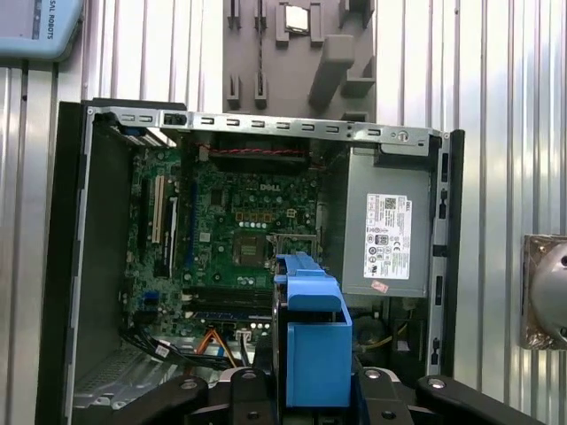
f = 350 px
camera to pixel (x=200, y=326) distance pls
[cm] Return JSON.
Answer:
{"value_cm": 45.0}
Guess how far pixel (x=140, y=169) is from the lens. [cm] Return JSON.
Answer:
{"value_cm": 45.8}
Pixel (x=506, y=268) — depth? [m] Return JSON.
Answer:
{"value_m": 0.494}
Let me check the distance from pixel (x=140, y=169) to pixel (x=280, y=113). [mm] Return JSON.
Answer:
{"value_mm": 200}
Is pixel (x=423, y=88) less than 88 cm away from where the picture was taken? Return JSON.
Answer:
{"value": true}
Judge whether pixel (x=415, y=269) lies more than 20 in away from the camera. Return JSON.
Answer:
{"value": false}
